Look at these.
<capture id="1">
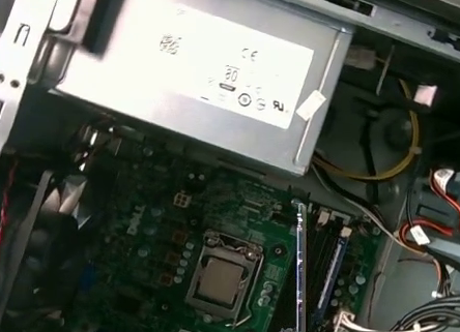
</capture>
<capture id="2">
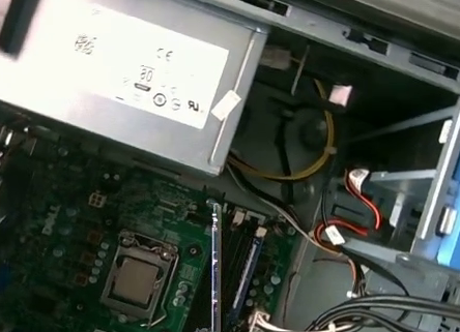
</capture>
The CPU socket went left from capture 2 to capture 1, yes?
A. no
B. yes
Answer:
A. no
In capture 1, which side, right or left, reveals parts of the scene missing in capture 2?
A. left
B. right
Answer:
A. left
